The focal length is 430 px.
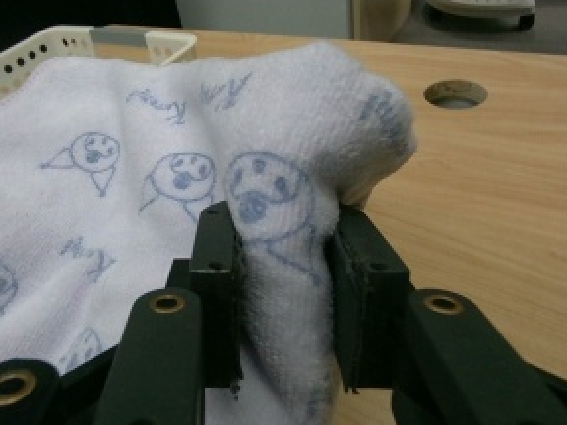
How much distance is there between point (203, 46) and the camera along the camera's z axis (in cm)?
53.2

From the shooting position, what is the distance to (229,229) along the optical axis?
8.9 centimetres

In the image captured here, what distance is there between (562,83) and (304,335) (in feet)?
1.247

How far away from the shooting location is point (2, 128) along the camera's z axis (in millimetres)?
151

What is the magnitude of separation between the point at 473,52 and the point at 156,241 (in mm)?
416

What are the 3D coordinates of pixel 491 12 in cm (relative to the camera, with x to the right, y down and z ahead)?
(74.8, -72.5, 161.8)

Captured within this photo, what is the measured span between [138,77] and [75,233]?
7.4 cm

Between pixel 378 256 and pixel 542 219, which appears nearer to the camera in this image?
pixel 378 256

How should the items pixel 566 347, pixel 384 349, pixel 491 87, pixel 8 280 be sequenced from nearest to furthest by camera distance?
pixel 384 349, pixel 8 280, pixel 566 347, pixel 491 87

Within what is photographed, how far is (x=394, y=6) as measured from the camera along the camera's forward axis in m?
1.675

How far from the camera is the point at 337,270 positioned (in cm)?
8.8

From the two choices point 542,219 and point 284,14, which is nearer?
point 542,219

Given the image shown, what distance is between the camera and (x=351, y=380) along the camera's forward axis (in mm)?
83

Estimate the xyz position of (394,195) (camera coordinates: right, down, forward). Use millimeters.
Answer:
(75, -11, 299)

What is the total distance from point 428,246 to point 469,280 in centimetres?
3.0

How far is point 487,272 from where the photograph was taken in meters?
0.247

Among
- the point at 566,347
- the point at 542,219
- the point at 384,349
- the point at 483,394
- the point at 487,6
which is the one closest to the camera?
the point at 483,394

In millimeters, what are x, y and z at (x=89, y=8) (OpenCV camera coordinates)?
(-562, -592, 1179)

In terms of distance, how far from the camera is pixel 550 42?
5.012ft

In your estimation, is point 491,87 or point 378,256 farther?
point 491,87

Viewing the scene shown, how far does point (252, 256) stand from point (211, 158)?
0.041 meters

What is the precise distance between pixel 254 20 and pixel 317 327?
1599 millimetres

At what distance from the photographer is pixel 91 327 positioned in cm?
9.2
